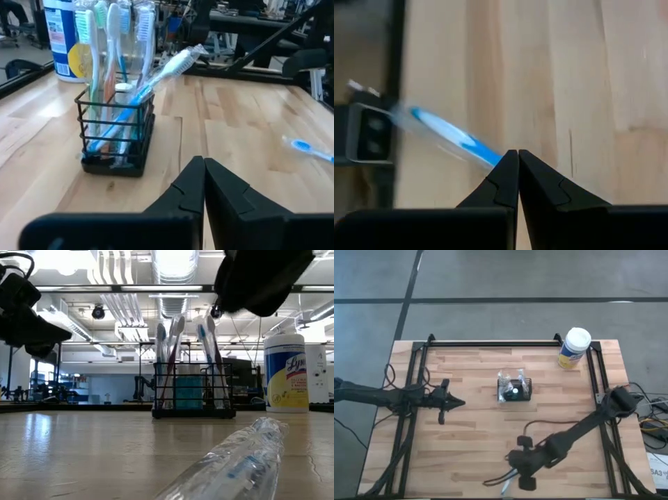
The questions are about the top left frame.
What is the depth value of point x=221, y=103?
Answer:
around 493 mm
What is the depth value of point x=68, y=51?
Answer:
around 505 mm
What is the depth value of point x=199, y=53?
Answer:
around 213 mm
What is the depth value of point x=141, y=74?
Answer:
around 256 mm
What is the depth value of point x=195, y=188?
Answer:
around 71 mm
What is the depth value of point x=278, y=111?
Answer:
around 484 mm
